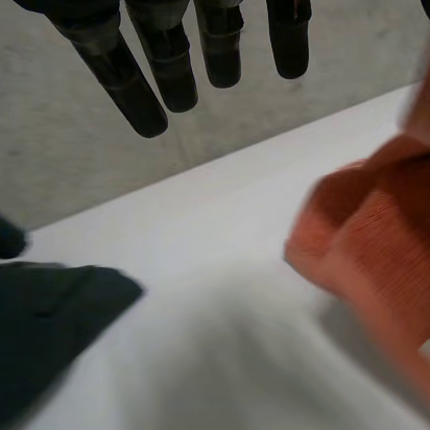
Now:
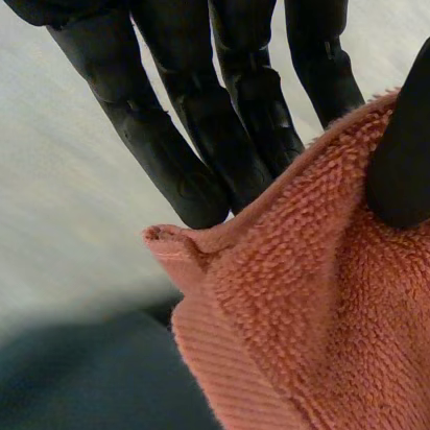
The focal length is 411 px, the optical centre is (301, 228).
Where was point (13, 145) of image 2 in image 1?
out of view
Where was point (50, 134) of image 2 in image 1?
out of view
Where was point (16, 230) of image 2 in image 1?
out of view
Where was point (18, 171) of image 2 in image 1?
out of view
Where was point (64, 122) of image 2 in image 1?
out of view
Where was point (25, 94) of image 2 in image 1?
out of view
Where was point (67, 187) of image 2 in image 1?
out of view
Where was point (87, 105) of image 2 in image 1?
out of view
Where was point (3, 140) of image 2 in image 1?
out of view
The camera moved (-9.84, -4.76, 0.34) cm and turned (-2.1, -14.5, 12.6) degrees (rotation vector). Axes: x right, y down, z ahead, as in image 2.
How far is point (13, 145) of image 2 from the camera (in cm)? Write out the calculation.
In image 1: out of view, so can't triangulate
Depth by eye ~ 46.7 cm
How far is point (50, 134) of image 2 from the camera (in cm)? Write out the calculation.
In image 1: out of view, so can't triangulate
Depth by eye ~ 48.1 cm
